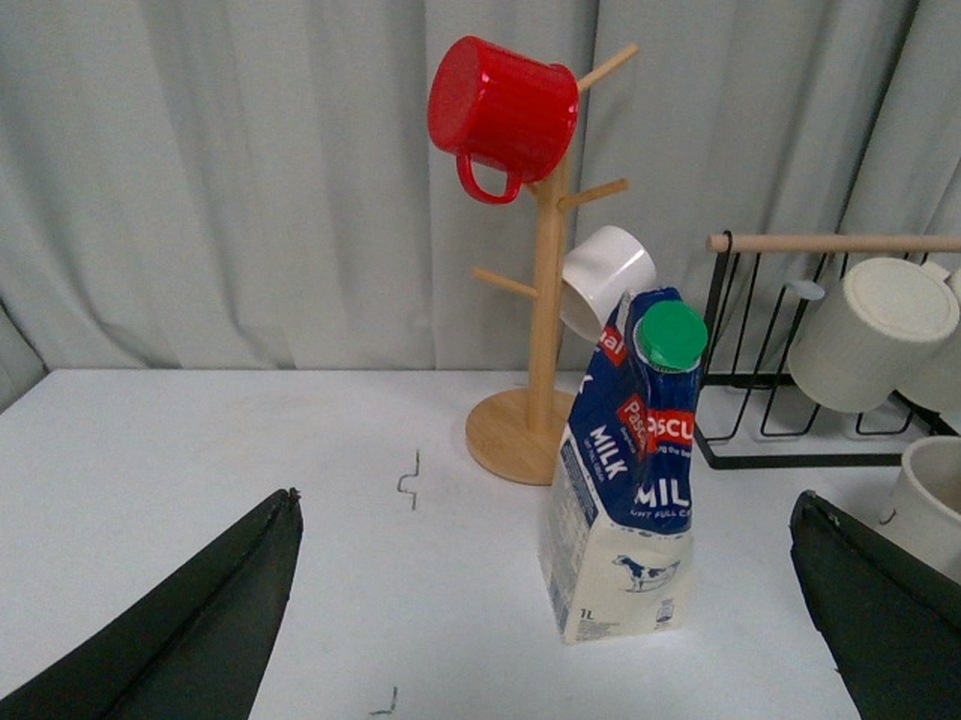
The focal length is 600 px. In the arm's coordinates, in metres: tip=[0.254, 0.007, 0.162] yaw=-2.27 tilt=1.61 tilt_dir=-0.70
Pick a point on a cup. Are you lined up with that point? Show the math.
Cup: at (502, 108)
Going straight down, the gripper lands: below the image
Gap right in the image ~ 0.005 m
Gap up in the image ~ 0.276 m
Image right, in the arm's axes = (cos(yaw), sin(yaw)) = (cos(-2.27), sin(-2.27)) = (-0.644, -0.765)
Image up, in the arm's axes = (-sin(yaw), cos(yaw)) = (0.765, -0.644)
Move = gap right * image right + gap up * image up = 0.005 * (-0.644, -0.765) + 0.276 * (0.765, -0.644) = (0.208, -0.182) m
Goal = tip + move = (0.254, 0.007) + (0.208, -0.182) = (0.462, -0.175) m
Distance to move = sqrt(0.208**2 + (-0.182)**2) = 0.276 m
Lined up (within 0.02 m)? 0.276 >= 0.02, so no
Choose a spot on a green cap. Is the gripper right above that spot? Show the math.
Green cap: at (671, 330)
Going straight down, the gripper lands: below the image
Gap right in the image ~ 0.078 m
Gap up in the image ~ 0.161 m
Image right, in the arm's axes = (cos(yaw), sin(yaw)) = (cos(-2.27), sin(-2.27)) = (-0.644, -0.765)
Image up, in the arm's axes = (-sin(yaw), cos(yaw)) = (0.765, -0.644)
Move = gap right * image right + gap up * image up = 0.078 * (-0.644, -0.765) + 0.161 * (0.765, -0.644) = (0.073, -0.163) m
Goal = tip + move = (0.254, 0.007) + (0.073, -0.163) = (0.327, -0.156) m
Distance to move = sqrt(0.073**2 + (-0.163)**2) = 0.179 m
Lined up (within 0.02 m)? 0.179 >= 0.02, so no
